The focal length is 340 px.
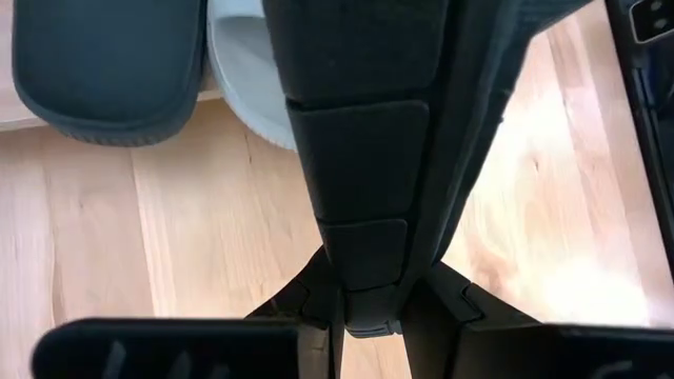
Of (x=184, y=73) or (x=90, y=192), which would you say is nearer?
(x=184, y=73)

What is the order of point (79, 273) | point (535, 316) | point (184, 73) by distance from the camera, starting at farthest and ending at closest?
1. point (535, 316)
2. point (79, 273)
3. point (184, 73)

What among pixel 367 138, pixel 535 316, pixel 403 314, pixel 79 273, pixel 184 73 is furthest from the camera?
pixel 535 316

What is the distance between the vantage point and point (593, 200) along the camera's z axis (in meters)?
0.341

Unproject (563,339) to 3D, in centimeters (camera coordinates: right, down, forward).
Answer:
(2.3, 1.5, 3.5)

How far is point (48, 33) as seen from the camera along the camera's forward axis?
0.160m

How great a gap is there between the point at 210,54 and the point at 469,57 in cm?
17.5

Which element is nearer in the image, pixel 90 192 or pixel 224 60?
pixel 224 60

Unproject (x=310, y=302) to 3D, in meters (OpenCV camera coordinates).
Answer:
(-0.006, 0.021, 0.064)

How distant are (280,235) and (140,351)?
0.709 ft

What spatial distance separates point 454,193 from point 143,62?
17.4 cm

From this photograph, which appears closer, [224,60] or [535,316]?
[224,60]

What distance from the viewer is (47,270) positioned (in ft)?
0.676

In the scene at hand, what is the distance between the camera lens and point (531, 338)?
0.129 feet

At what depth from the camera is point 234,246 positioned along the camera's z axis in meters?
0.240

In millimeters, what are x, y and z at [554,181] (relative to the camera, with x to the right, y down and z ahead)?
(210, -11, 332)

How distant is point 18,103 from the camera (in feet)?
0.587

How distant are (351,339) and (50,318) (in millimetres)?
193

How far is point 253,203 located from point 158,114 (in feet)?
0.311

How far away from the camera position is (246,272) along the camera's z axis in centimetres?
24.0

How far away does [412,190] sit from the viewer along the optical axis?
0.192ft

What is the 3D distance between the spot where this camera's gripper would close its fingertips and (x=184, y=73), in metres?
0.138

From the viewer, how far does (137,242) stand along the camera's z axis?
0.727ft

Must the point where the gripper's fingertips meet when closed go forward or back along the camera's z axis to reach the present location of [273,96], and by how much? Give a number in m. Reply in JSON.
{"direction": "forward", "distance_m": 0.079}

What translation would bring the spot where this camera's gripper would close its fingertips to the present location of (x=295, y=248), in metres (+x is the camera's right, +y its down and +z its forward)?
(-0.043, 0.022, 0.142)

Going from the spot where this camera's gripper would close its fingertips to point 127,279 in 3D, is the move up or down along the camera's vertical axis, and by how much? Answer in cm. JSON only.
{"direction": "down", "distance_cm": 3.7}

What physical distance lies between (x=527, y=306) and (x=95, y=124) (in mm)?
344
